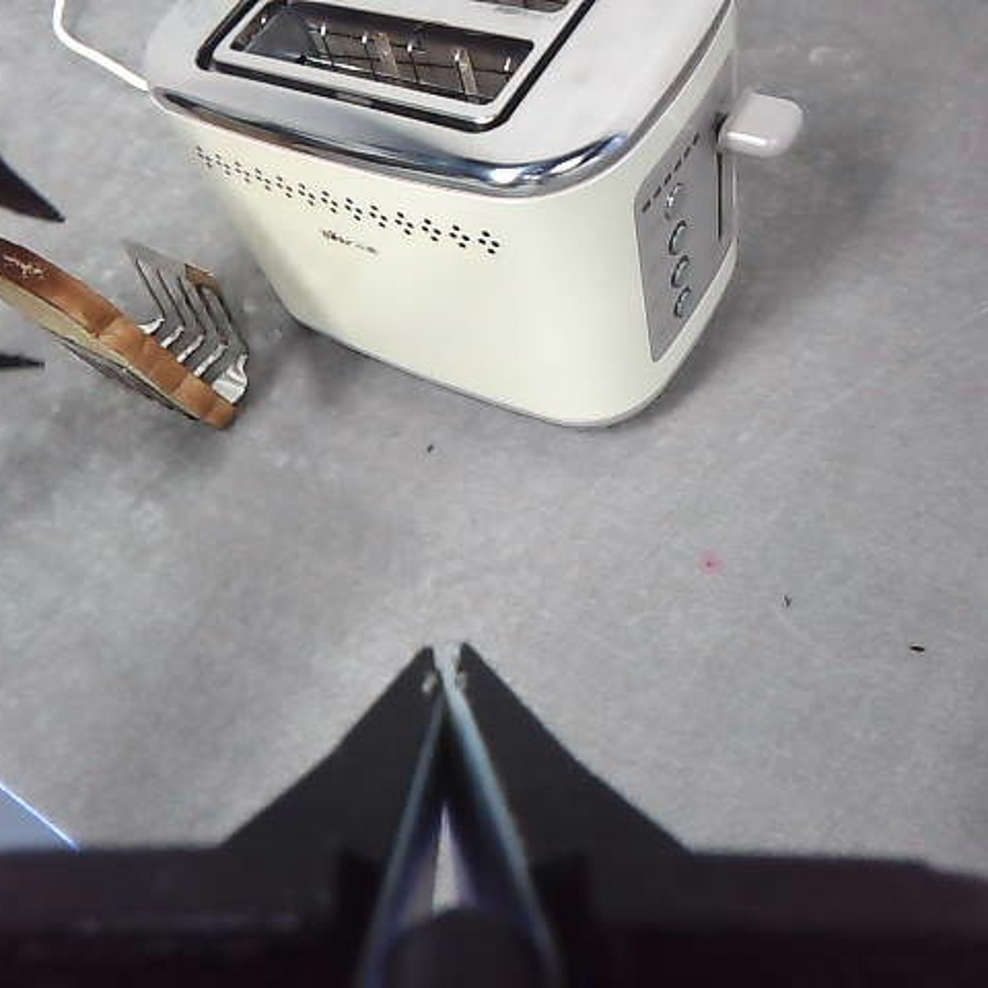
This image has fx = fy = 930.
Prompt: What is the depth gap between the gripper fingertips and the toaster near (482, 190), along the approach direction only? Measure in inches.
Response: The toaster near (482, 190): 9.7in.

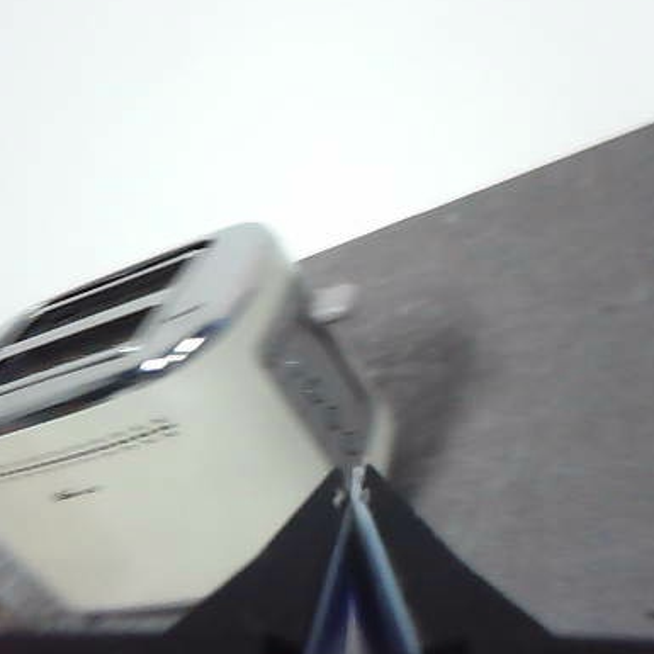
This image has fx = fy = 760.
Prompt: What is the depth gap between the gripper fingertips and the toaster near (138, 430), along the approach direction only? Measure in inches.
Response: The toaster near (138, 430): 9.2in.

